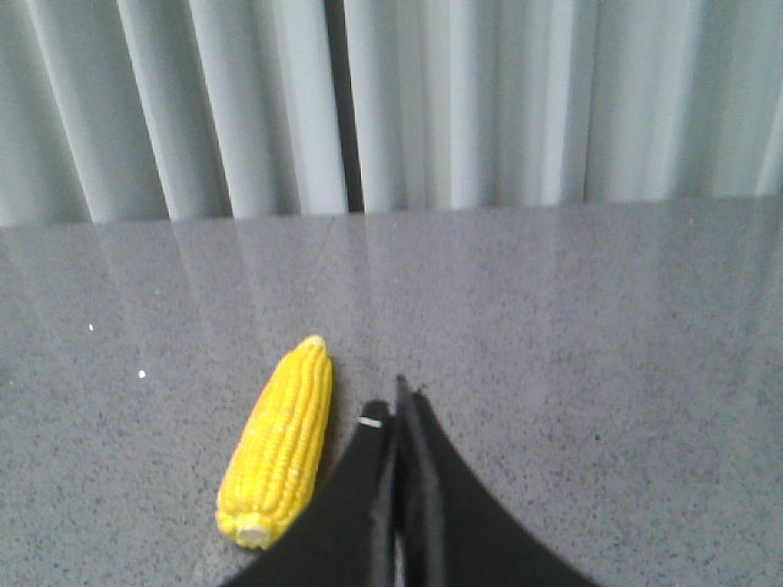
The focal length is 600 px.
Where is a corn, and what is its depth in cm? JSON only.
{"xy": [267, 483], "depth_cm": 32.6}
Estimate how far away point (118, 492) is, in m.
0.386
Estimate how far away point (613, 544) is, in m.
0.329
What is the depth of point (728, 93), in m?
0.710
